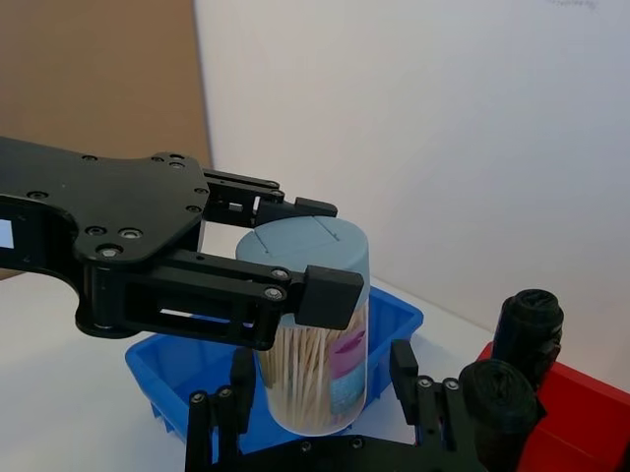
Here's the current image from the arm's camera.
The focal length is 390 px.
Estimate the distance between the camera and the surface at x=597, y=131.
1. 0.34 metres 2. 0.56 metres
1. 0.34 metres
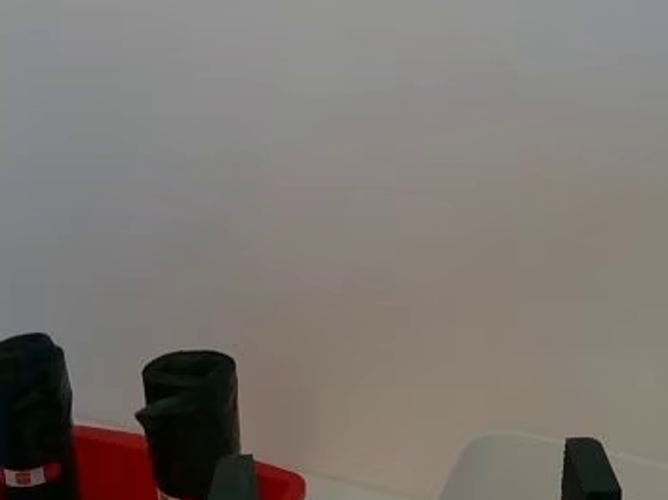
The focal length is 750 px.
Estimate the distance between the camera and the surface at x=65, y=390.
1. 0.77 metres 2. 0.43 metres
2. 0.43 metres
